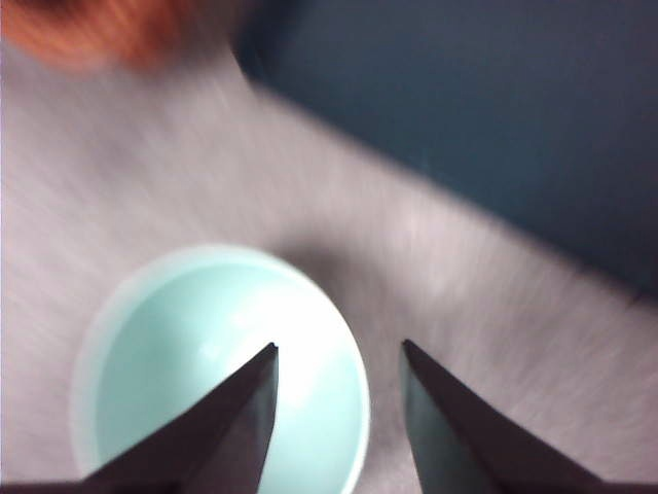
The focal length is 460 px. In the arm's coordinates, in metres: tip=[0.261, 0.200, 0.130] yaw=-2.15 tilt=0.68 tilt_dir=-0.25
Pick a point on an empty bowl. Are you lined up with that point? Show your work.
Empty bowl: pixel (216, 359)
Where the gripper would land, going straight down: (394, 365)
Gap right in the image ≈ -0.091 m
Gap up in the image ≈ 0.002 m
Image right, in the arm's axes = (cos(yaw), sin(yaw)) = (cos(-2.15), sin(-2.15)) = (-0.547, -0.837)
Image up, in the arm's axes = (-sin(yaw), cos(yaw)) = (0.837, -0.547)
Move = gap right × image right + gap up × image up = -0.091 × (-0.547, -0.837) + 0.002 × (0.837, -0.547) = (0.051, 0.075) m
Goal = tip + move = (0.261, 0.200) + (0.051, 0.075) = (0.312, 0.275) m
Distance to move = √(0.051² + 0.075²) = 0.091 m
Lined up (within 0.02 m)? 0.091 ≥ 0.02, so no
